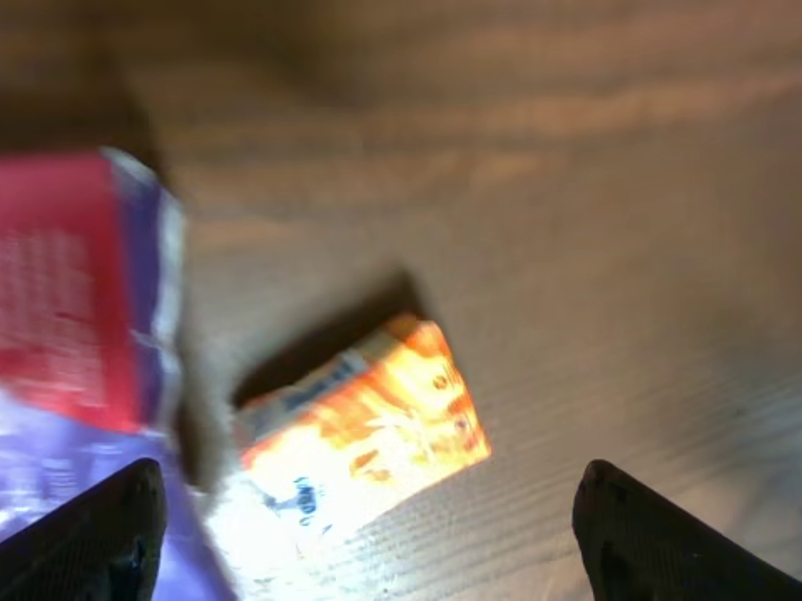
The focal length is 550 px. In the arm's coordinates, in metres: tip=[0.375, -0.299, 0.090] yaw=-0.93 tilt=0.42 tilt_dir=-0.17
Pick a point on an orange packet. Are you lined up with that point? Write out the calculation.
Orange packet: pixel (360, 434)
Spot straight below the gripper: (278, 353)
Offset right in the image ≈ 0.019 m
Offset up in the image ≈ -0.018 m
Image right, in the arm's axes = (cos(yaw), sin(yaw)) = (cos(-0.93), sin(-0.93)) = (0.598, -0.802)
Image up, in the arm's axes = (-sin(yaw), cos(yaw)) = (0.802, 0.598)
Move = offset right × image right + offset up × image up = 0.019 × (0.598, -0.802) + (-0.018) × (0.802, 0.598) = (-0.003, -0.026) m
Goal = tip + move = (0.375, -0.299) + (-0.003, -0.026) = (0.372, -0.325) m
Distance to move = √((-0.003)² + (-0.026)²) = 0.026 m
Lined up (within 0.02 m)? 0.026 ≥ 0.02, so no
